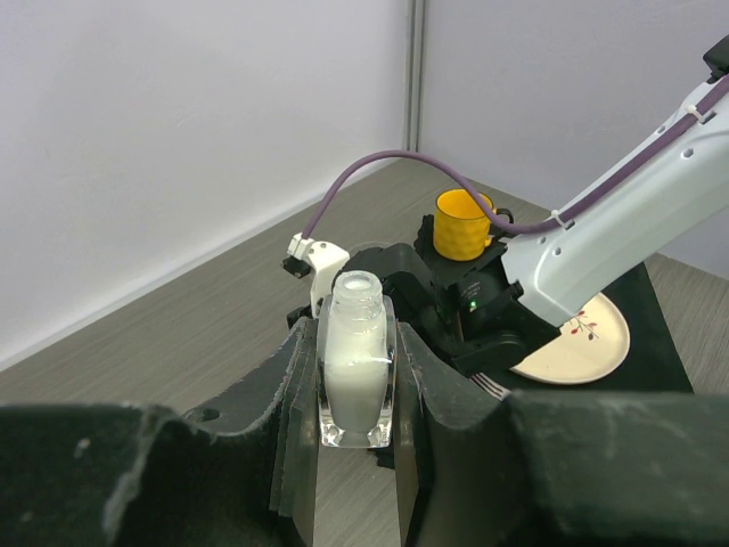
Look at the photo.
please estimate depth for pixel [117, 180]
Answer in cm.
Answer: 61.5
